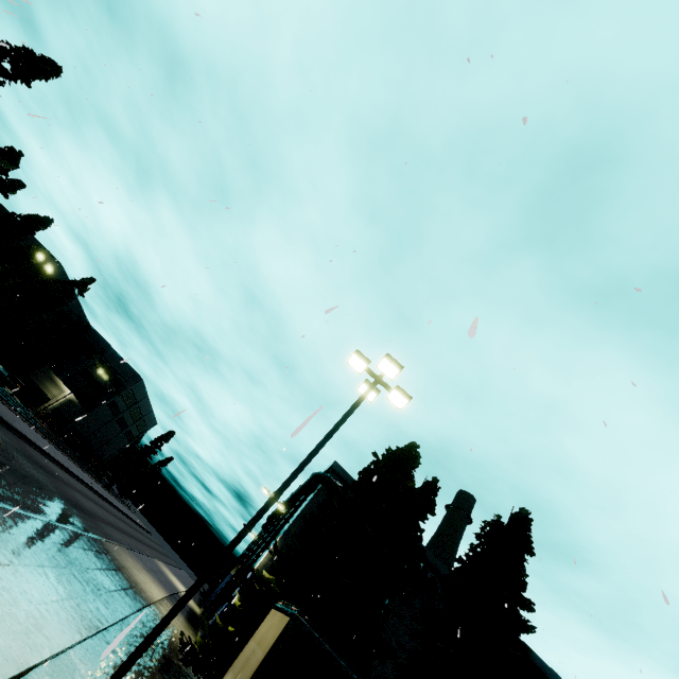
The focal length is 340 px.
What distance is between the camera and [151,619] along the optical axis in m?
17.6

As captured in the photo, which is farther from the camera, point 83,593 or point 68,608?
point 83,593

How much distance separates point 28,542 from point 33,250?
5417 cm

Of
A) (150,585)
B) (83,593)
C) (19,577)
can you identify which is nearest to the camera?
(19,577)

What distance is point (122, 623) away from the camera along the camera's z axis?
43.0 ft

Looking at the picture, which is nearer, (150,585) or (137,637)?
(137,637)

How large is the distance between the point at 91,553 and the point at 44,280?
38859mm

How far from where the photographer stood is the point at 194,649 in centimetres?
1521

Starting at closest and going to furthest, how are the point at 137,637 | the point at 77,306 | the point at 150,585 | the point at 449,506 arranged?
the point at 137,637 < the point at 150,585 < the point at 449,506 < the point at 77,306

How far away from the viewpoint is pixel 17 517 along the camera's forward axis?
37.6 feet

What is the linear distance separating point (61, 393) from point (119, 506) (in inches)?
859

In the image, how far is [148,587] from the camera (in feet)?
74.5

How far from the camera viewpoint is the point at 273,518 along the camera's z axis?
2039 inches

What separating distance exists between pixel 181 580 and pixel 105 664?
5374 centimetres

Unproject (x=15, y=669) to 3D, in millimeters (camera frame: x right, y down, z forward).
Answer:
(-5460, 5567, 5719)

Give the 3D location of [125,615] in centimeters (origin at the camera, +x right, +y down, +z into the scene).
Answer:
(-849, 1097, 1348)

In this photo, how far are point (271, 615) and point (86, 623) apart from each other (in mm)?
6571

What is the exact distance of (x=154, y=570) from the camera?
32625 millimetres

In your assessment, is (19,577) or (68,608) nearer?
(19,577)

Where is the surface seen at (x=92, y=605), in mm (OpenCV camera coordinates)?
(-8151, 8782, 11219)

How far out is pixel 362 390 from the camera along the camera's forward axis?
40.1ft

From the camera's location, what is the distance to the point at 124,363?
64875mm

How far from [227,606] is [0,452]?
17809 mm
